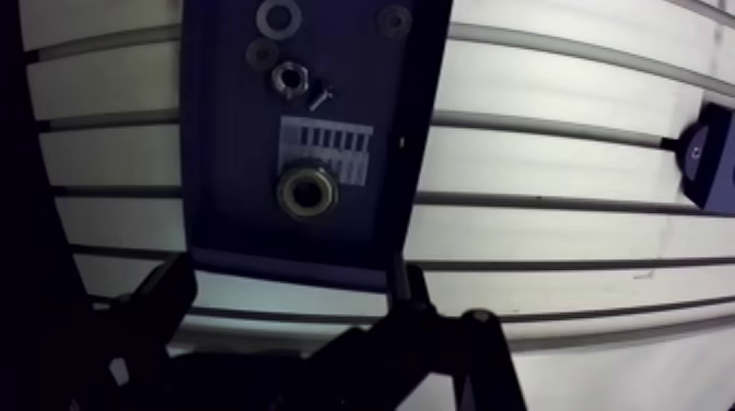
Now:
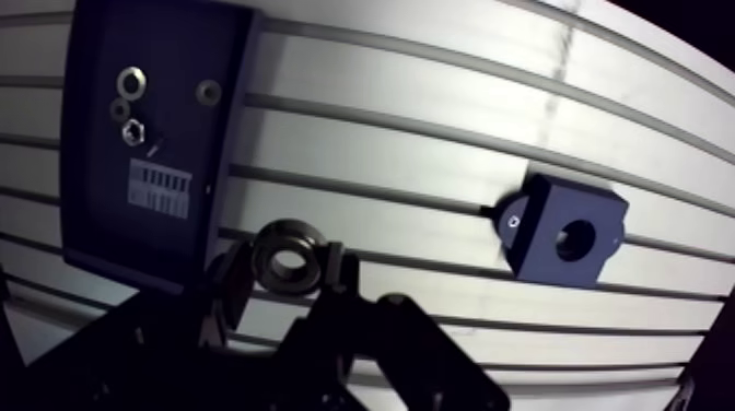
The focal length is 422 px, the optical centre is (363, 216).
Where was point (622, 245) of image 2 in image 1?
out of view
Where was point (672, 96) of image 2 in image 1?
out of view
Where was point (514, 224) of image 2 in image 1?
[696, 156]
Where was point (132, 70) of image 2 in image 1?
[280, 1]
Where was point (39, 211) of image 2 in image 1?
[141, 209]
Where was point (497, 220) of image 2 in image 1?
[682, 152]
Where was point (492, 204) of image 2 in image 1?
[676, 136]
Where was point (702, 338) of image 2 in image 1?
out of view
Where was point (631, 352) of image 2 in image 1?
out of view
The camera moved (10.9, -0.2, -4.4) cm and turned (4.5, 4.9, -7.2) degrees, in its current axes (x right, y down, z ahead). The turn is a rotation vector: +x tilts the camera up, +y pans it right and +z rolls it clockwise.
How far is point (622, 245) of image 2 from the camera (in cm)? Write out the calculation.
Match in image 1: out of view, so can't triangulate
Depth by eye ≈ 31.0 cm
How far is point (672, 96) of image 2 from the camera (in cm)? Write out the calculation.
Match in image 1: out of view, so can't triangulate
Depth by eye ≈ 25.6 cm
